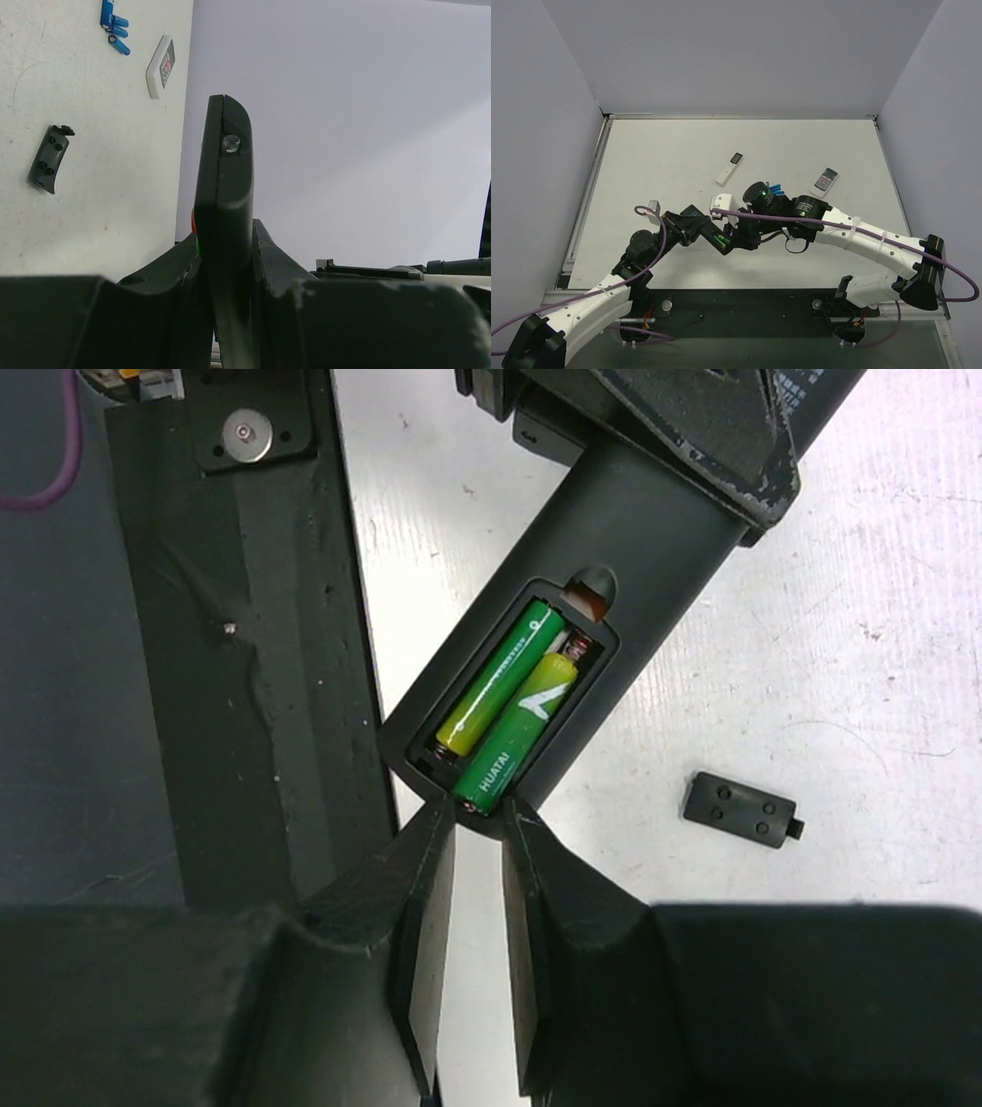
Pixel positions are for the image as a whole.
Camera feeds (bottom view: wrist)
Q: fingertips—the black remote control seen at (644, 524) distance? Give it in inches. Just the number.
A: 3.3
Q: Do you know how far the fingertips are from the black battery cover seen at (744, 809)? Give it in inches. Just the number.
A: 8.7
